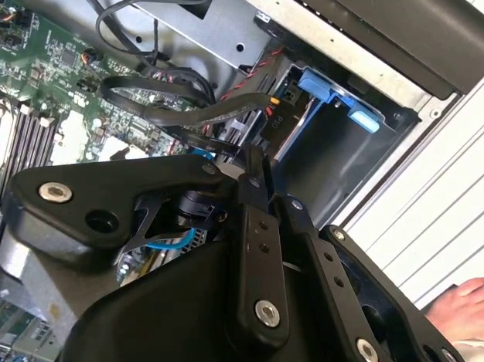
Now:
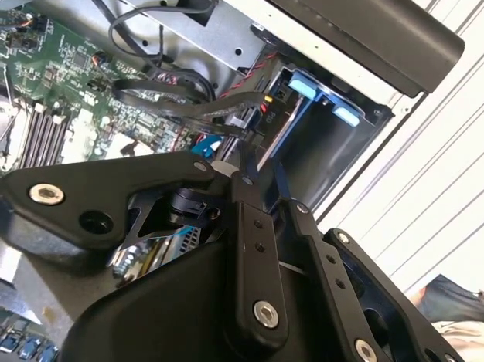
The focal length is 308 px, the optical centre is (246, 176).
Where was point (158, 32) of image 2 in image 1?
[153, 28]
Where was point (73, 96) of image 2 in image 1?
[62, 97]
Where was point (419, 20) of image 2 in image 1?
[456, 10]
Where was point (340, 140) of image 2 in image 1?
[354, 147]
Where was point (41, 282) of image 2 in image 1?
on the gripper
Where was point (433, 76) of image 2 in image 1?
[469, 74]
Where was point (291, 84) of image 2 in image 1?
[300, 84]
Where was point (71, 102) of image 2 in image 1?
[60, 103]
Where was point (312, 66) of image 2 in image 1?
[326, 63]
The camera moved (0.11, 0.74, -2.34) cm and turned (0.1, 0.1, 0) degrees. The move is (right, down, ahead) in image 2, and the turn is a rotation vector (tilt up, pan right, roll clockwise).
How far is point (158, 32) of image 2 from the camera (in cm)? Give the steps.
Match in image 1: (153, 28)
Lens distortion: small
With the camera's turn undone = (153, 28) rotated by (-0.1, -0.1, 0) degrees = (152, 29)
Parallax in x = 152 - 158 = -6 px, too small to triangulate
Depth ≈ 30.5 cm
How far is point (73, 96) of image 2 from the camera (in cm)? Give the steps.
Match in image 1: (62, 97)
Lens distortion: small
With the camera's turn undone = (62, 97) rotated by (-0.1, -0.1, 0) degrees = (61, 97)
Parallax in x = 61 - 73 = -12 px
Pixels from centre = 61 - 246 = -185 px
Depth = (focal length · move right - pixels from centre · move ahead) / parallax = (308 · 0.11 - (-185) · (-2.34)) / (-12) = (33.88 - 432.9) / (-12) = -399.02 / (-12) = 33.3 cm
